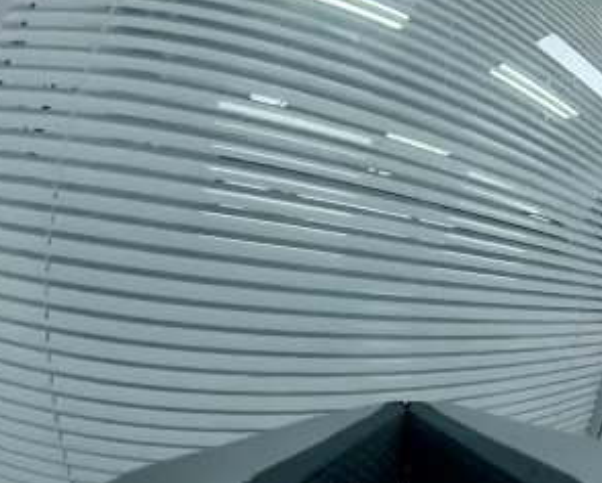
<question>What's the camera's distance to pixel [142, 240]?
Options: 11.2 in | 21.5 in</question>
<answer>11.2 in</answer>
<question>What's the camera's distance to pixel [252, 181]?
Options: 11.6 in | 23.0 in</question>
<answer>11.6 in</answer>
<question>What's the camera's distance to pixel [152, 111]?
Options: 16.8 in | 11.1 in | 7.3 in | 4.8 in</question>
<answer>11.1 in</answer>
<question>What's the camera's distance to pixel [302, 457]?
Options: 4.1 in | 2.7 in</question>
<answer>2.7 in</answer>
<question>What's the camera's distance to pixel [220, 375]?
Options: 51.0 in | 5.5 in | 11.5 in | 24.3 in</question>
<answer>11.5 in</answer>
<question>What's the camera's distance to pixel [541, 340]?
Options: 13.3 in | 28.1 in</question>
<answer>13.3 in</answer>
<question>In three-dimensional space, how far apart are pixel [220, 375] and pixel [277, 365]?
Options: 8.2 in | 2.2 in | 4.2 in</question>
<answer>2.2 in</answer>
